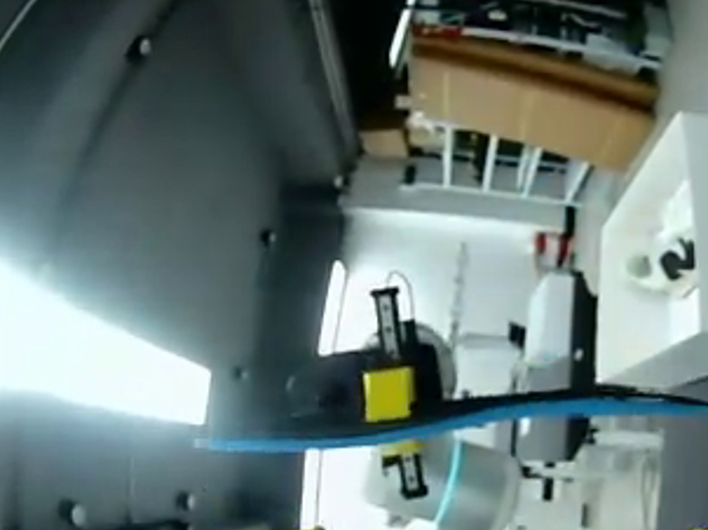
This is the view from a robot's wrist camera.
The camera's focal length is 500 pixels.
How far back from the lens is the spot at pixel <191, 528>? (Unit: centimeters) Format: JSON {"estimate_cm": 352.9}
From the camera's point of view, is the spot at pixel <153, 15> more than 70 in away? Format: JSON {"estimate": true}
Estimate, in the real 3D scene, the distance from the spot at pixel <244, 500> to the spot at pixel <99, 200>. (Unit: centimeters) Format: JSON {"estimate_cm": 351.0}
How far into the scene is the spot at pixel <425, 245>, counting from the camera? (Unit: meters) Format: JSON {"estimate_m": 5.460}
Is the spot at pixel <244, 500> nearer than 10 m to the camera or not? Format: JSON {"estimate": true}
